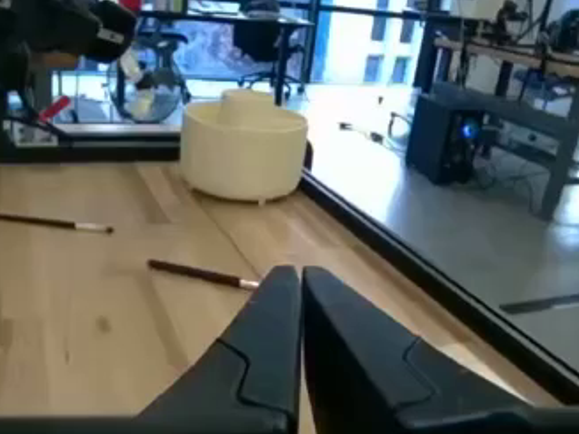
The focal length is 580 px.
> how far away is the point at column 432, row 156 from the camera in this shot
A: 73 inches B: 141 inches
B: 141 inches
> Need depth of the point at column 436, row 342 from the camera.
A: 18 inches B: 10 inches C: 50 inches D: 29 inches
A: 18 inches
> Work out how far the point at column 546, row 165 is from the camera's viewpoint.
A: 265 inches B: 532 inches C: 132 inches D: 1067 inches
C: 132 inches
